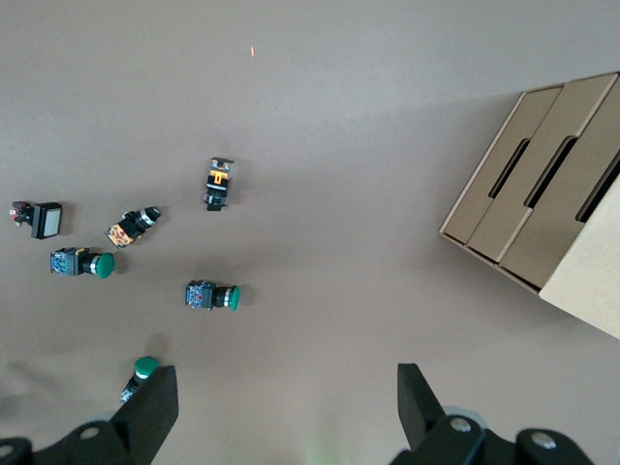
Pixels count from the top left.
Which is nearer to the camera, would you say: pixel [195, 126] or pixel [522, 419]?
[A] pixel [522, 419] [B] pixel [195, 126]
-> [B] pixel [195, 126]
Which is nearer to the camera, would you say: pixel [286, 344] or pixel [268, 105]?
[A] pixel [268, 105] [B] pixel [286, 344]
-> [A] pixel [268, 105]
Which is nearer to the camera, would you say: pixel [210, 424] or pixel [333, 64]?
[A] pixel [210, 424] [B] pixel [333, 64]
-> [B] pixel [333, 64]
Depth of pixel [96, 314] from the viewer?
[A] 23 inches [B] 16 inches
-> [A] 23 inches
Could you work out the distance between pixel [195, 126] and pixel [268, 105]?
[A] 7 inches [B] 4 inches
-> [B] 4 inches
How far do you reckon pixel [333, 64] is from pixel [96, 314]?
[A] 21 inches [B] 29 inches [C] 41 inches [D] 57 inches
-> [A] 21 inches
